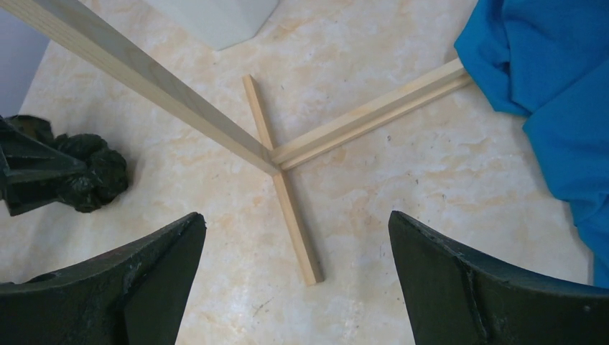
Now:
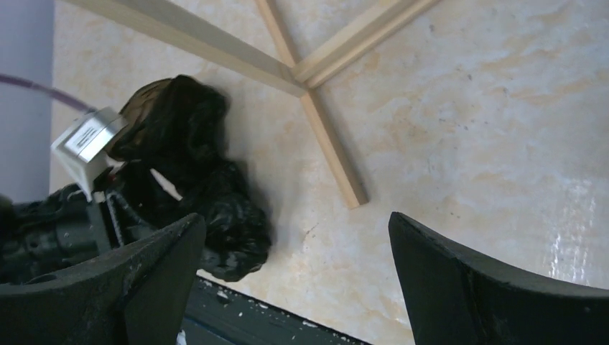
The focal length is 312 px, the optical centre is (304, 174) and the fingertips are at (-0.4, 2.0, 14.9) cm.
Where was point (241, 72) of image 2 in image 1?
[226, 145]
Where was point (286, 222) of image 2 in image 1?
[241, 294]
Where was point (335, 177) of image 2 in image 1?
[296, 253]
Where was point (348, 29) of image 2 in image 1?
[324, 128]
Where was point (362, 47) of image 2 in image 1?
[333, 142]
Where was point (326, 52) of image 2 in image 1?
[304, 142]
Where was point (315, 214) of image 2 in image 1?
[271, 288]
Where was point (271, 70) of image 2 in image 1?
[253, 149]
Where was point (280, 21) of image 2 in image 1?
[264, 110]
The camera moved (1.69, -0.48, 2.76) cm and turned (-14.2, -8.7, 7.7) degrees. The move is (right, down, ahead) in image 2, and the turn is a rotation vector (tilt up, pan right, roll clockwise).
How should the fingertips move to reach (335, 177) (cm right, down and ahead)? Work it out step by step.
In image 1: (296, 253)
Lens distortion: small
With the camera's turn undone = (296, 253) rotated by (14.2, 8.7, -7.7) degrees = (349, 172)
Shift in x = 349 - 335 = 14 px
Pixels from centre = 349 - 304 = 45 px
Depth = (focal length * move right - pixels from centre * move ahead) / shift = (312 * 1.69 - 45 * 2.76) / 14 = (527.28 - 124.2) / 14 = 403.08 / 14 = 28.8 cm
Right of the camera = (x - centre x) * depth / focal length = (335 - 304) * 28.8 / 312 = 2.9 cm
Down from the camera = (y - centre y) * depth / focal length = (177 - 174) * 28.8 / 312 = 0.3 cm
From the fingertips = (right, down, depth) - fingertips = (2.9, 0.3, 28.8) - (-0.4, 2.0, 14.9) = (3.3, -1.7, 13.9) cm
Between the fingers? no
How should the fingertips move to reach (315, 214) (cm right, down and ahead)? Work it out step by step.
In image 1: (271, 288)
Lens distortion: small
With the camera's turn undone = (271, 288) rotated by (14.2, 8.7, -7.7) degrees = (329, 206)
Shift in x = 329 - 315 = 14 px
Pixels from centre = 329 - 304 = 25 px
Depth = (focal length * move right - pixels from centre * move ahead) / shift = (312 * 1.69 - 25 * 2.76) / 14 = (527.28 - 69) / 14 = 458.28 / 14 = 32.7 cm
Right of the camera = (x - centre x) * depth / focal length = (315 - 304) * 32.7 / 312 = 1.2 cm
Down from the camera = (y - centre y) * depth / focal length = (214 - 174) * 32.7 / 312 = 4.2 cm
From the fingertips = (right, down, depth) - fingertips = (1.2, 4.2, 32.7) - (-0.4, 2.0, 14.9) = (1.6, 2.2, 17.8) cm
Between the fingers? no
